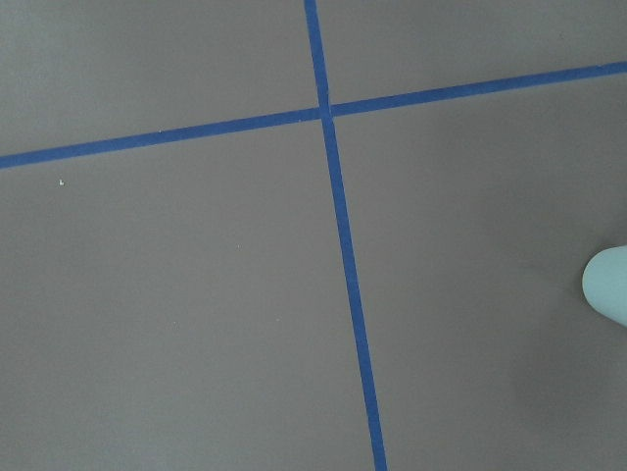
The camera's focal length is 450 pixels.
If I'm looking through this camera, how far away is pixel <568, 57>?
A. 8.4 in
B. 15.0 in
B
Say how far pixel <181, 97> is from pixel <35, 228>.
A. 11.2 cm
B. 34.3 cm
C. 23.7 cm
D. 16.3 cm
D
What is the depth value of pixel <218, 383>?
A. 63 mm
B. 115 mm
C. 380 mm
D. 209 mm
C
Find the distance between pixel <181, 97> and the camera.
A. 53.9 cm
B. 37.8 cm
B
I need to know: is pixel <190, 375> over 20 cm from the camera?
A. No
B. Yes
B
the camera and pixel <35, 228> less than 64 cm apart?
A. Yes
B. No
A
